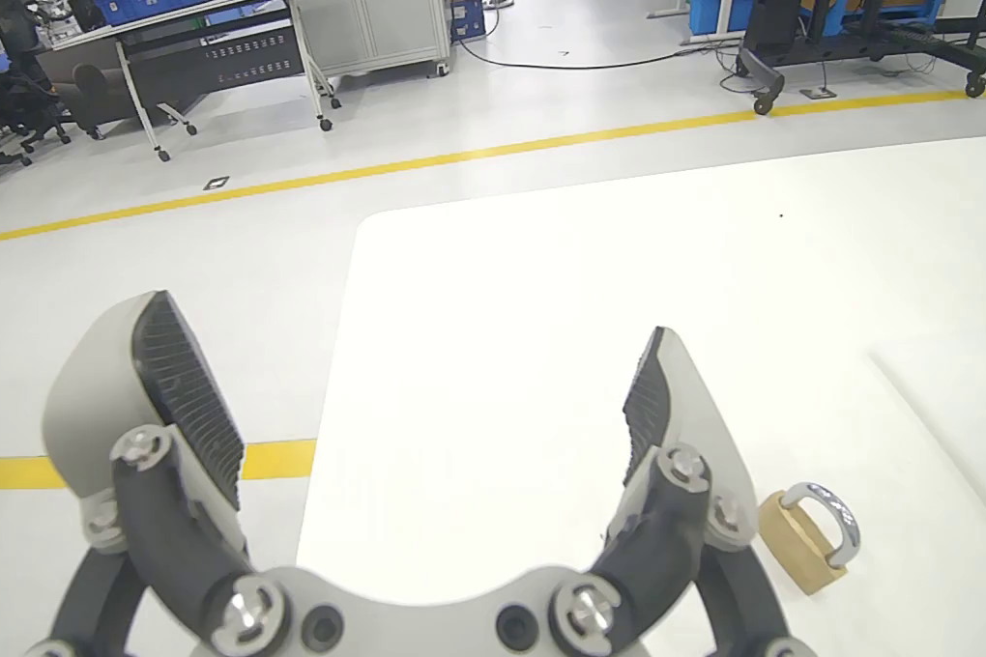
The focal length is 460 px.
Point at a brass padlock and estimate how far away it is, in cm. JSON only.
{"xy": [800, 540], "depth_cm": 21.7}
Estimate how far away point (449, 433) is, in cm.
32.0
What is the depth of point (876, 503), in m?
0.24
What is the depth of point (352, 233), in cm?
180.4
